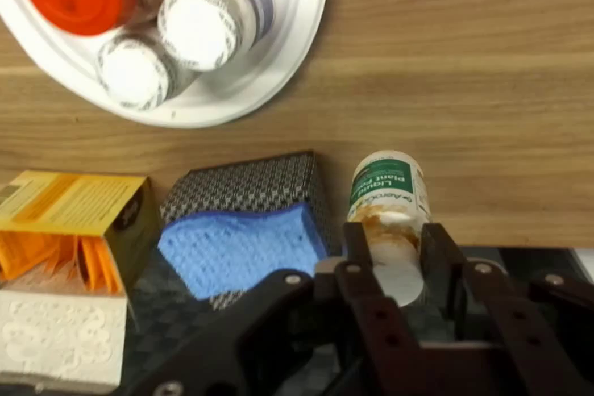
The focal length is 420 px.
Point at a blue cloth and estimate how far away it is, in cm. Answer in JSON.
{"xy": [224, 247], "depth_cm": 29.1}
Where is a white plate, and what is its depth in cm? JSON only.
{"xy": [229, 91], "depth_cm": 29.3}
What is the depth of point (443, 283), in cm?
14.5
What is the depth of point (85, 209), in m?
0.32
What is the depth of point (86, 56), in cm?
29.6
